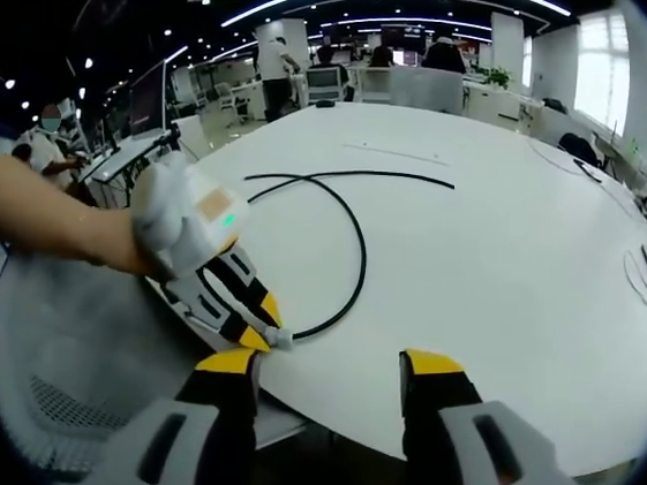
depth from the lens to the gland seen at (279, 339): 239 millimetres
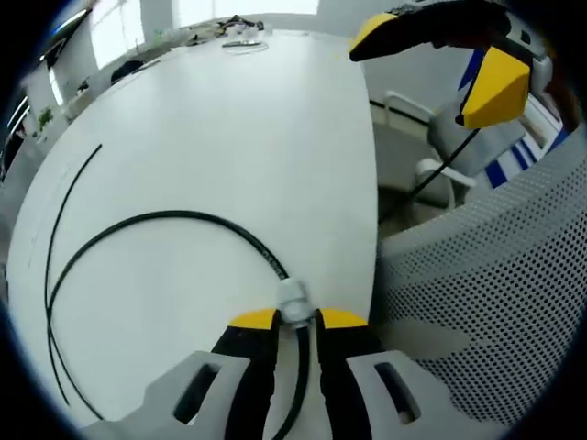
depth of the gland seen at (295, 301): 115 millimetres
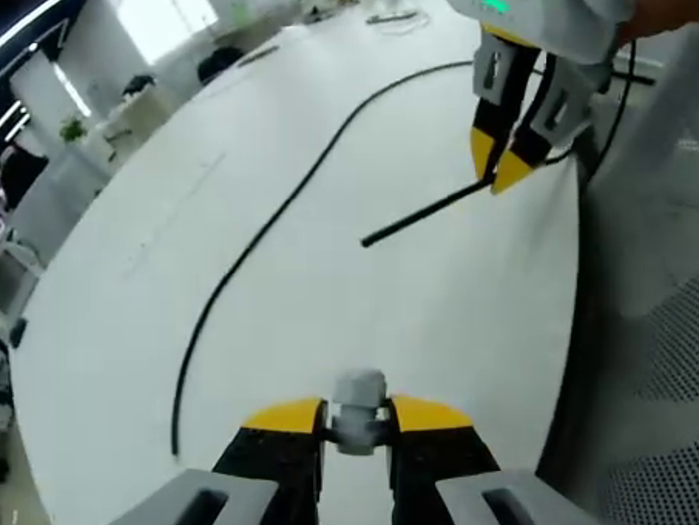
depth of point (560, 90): 130 millimetres
